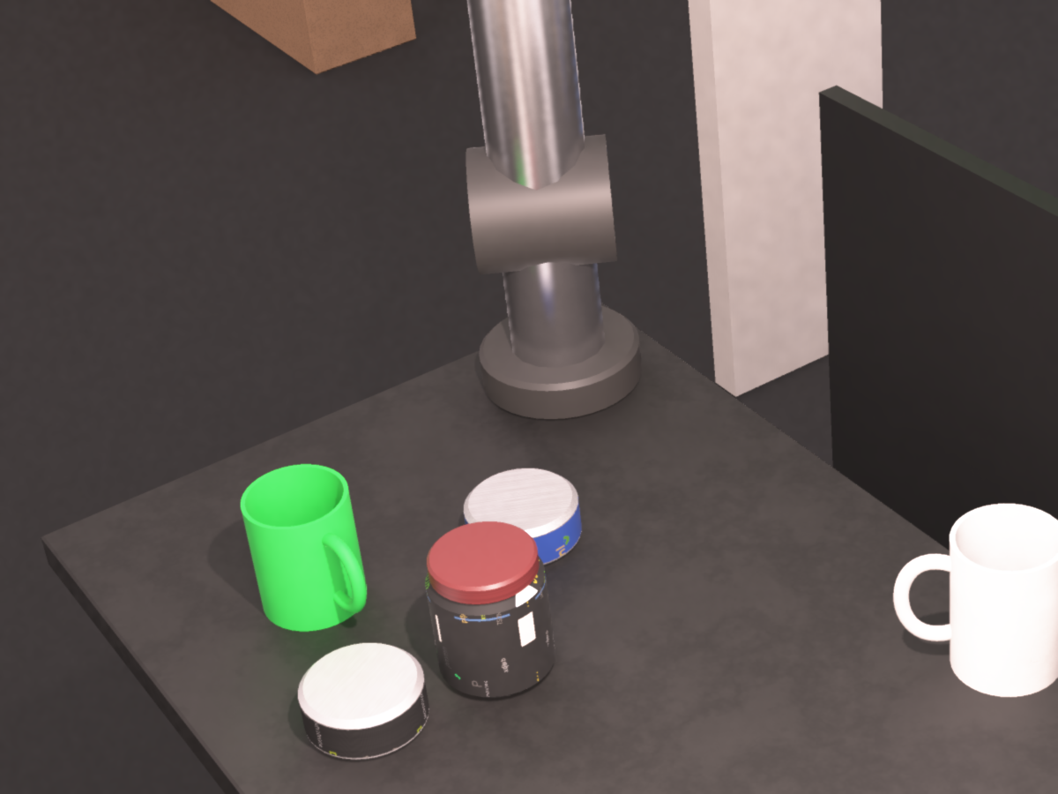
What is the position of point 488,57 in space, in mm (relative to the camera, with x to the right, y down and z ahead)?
(-30, -251, 1648)

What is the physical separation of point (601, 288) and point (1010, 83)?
95.0 cm

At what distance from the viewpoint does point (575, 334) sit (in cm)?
176.3

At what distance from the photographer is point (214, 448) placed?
3.291 m

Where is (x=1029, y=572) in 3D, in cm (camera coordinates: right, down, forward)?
(31.5, 11.0, 140.0)

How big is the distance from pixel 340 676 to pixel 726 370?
1816 millimetres

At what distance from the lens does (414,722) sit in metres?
1.474

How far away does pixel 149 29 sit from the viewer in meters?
4.598

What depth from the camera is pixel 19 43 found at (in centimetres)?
460.9

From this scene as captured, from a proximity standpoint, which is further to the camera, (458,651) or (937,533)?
(937,533)

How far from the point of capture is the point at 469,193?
1692 mm

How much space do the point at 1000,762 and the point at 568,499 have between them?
382mm

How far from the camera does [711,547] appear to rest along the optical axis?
1.620 metres

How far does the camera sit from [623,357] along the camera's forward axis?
1778 millimetres

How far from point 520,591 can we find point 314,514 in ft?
0.727

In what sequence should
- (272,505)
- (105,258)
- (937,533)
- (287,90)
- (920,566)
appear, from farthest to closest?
1. (287,90)
2. (105,258)
3. (937,533)
4. (272,505)
5. (920,566)

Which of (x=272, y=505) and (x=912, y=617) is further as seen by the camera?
(x=272, y=505)

